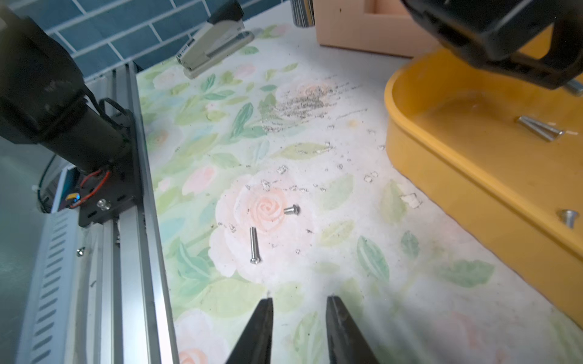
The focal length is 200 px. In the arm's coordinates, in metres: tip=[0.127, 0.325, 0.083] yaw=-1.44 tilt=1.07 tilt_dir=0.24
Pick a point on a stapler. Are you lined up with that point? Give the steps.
Stapler: at (218, 41)
Going straight down, the gripper lands at: (314, 317)
Gap right in the picture ≈ -0.156 m
Gap up in the picture ≈ 0.412 m
Picture right, in the arm's axes = (cos(yaw), sin(yaw)) = (cos(-1.44), sin(-1.44)) = (0.130, -0.991)
Picture up, in the arm's axes = (-sin(yaw), cos(yaw)) = (0.991, 0.130)
Move = gap right * picture right + gap up * picture up = -0.156 * (0.130, -0.991) + 0.412 * (0.991, 0.130) = (0.388, 0.208) m
Target = tip + move = (0.127, 0.325) + (0.388, 0.208) = (0.515, 0.533) m
Distance to move = sqrt(0.388^2 + 0.208^2) = 0.440 m
Lined up (within 0.02 m)? 0.440 >= 0.02, so no
